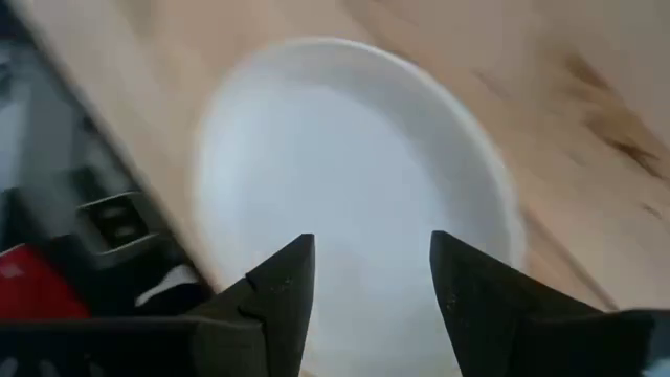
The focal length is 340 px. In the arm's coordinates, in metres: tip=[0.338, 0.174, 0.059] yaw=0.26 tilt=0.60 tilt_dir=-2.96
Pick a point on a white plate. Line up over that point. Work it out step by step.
White plate: at (356, 199)
Going straight down, the gripper lands at: (439, 195)
Gap right in the picture ~ -0.044 m
Gap up in the picture ~ -0.011 m
Picture right, in the arm's axes = (cos(yaw), sin(yaw)) = (cos(0.26), sin(0.26)) = (0.966, 0.257)
Picture up, in the arm's axes = (-sin(yaw), cos(yaw)) = (-0.257, 0.966)
Move = gap right * picture right + gap up * picture up = -0.044 * (0.966, 0.257) + (-0.011) * (-0.257, 0.966) = (-0.040, -0.022) m
Goal = tip + move = (0.338, 0.174) + (-0.040, -0.022) = (0.298, 0.152) m
Distance to move = sqrt((-0.040)**2 + (-0.022)**2) = 0.046 m
Already lined up (within 0.02 m)? 0.046 >= 0.02, so no
